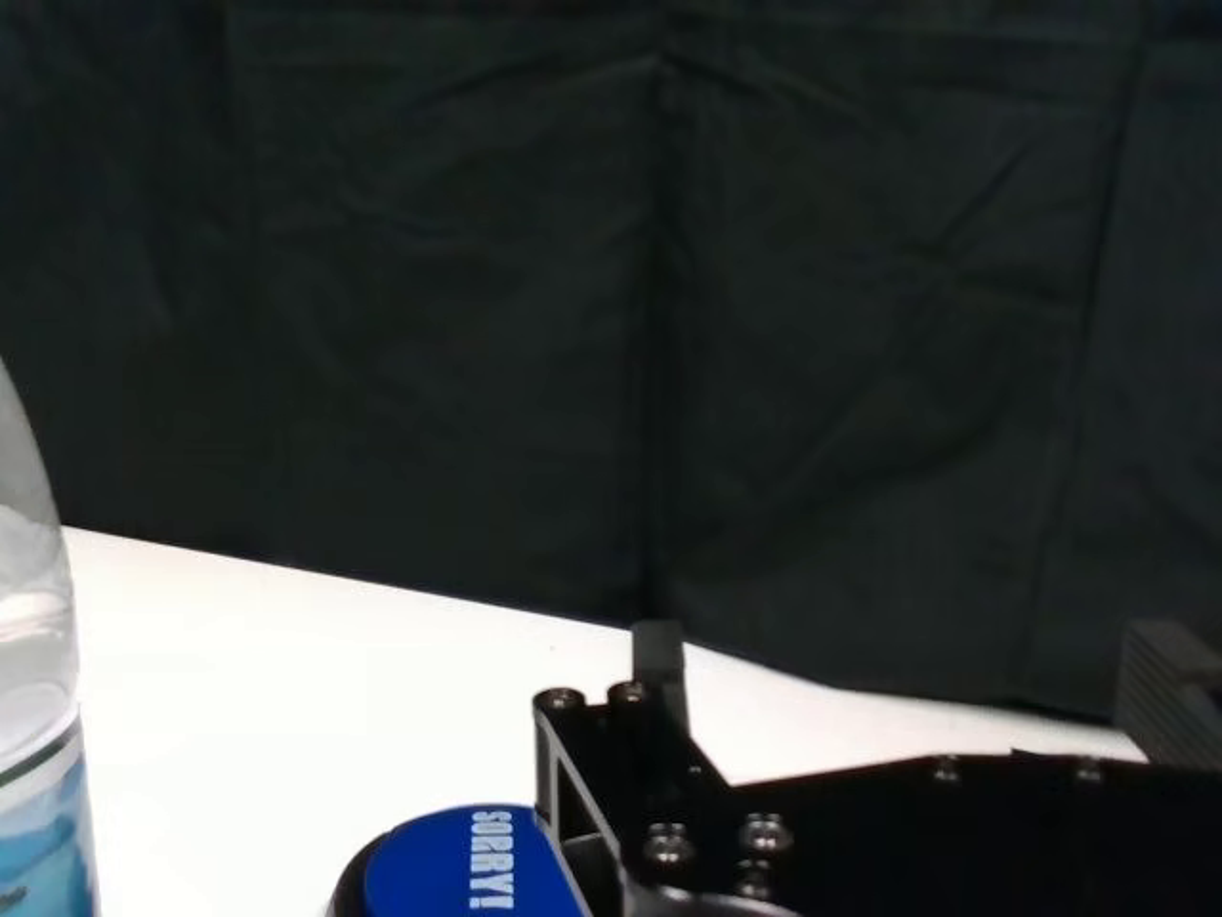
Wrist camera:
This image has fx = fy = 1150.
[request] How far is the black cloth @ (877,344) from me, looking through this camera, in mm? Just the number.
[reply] 454
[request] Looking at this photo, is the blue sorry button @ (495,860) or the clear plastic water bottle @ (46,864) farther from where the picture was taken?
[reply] blue sorry button
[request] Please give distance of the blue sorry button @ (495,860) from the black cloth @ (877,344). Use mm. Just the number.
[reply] 255
